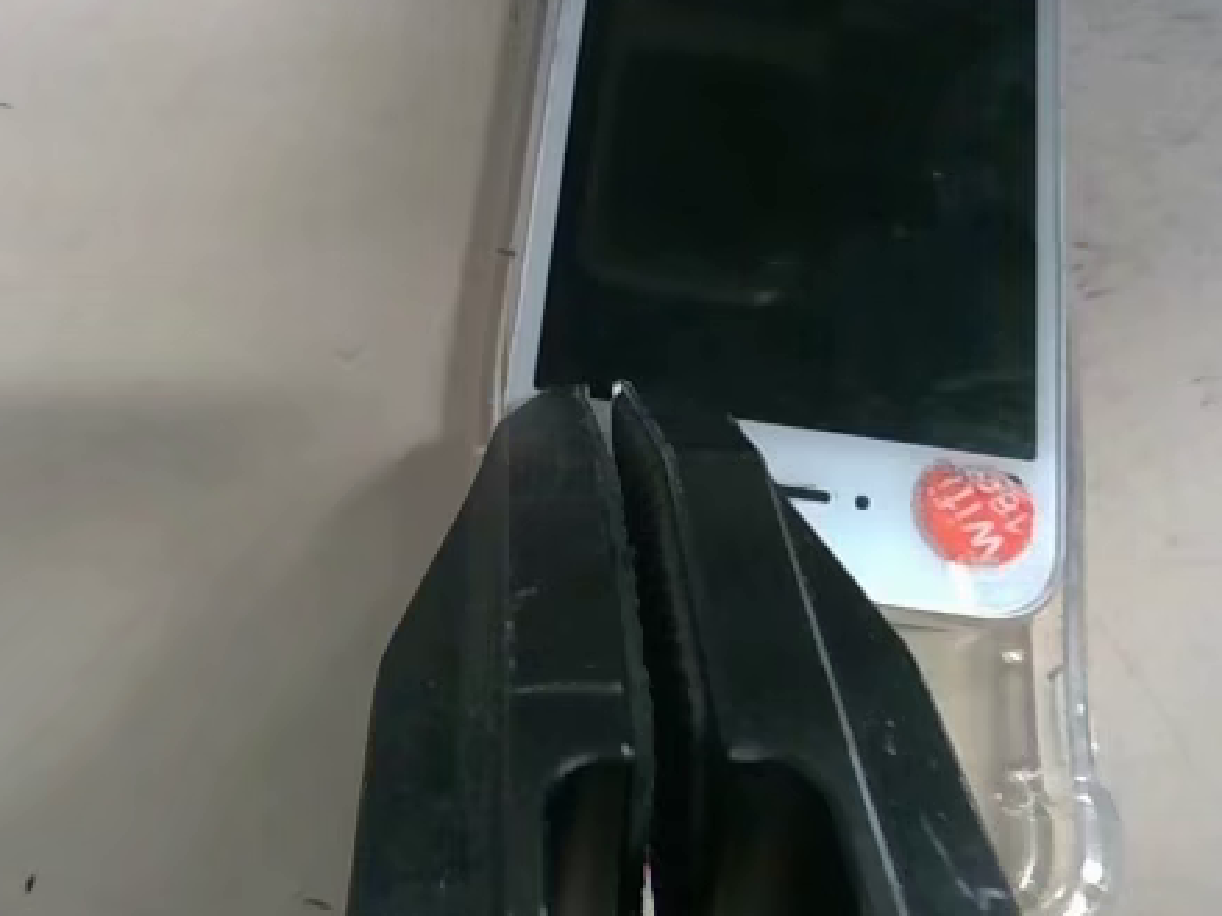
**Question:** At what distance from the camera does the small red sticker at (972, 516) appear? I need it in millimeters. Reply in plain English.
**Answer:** About 101 mm.

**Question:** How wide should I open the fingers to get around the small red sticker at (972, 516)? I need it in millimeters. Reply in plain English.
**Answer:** I'd estimate 11 mm.

